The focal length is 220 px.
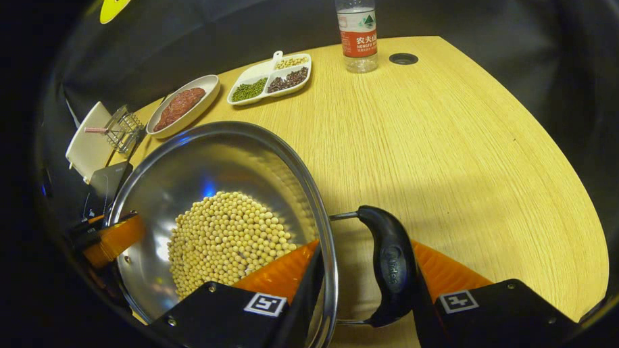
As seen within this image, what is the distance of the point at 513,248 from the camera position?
11.0 cm

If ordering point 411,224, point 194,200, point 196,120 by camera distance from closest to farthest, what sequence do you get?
point 411,224 → point 194,200 → point 196,120

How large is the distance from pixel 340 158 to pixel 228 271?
0.578ft

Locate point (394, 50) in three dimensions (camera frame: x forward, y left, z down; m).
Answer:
(0.352, -0.161, -0.288)

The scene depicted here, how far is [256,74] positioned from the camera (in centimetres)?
40.4

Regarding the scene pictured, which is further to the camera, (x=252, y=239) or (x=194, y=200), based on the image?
(x=194, y=200)

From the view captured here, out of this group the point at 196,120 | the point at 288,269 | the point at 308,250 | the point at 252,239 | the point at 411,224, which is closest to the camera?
the point at 288,269

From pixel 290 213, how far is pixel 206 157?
116 mm

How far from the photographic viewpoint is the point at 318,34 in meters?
0.413

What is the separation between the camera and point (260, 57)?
0.474 metres

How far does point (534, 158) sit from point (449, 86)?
176 millimetres

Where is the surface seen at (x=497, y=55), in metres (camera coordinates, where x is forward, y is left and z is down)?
(0.310, -0.453, -0.335)

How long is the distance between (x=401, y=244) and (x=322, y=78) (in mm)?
335

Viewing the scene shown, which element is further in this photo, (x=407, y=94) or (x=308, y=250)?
(x=407, y=94)

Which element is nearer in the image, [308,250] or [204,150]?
[308,250]

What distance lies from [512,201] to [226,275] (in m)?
0.279

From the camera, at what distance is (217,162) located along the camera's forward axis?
8.61 inches

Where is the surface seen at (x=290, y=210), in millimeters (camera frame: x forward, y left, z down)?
(189, 18, 36)

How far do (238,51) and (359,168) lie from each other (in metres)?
0.486

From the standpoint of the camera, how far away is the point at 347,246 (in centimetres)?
17.0

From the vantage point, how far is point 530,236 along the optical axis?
0.107 m

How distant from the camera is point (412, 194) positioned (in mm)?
177

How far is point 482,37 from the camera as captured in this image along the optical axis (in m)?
0.298
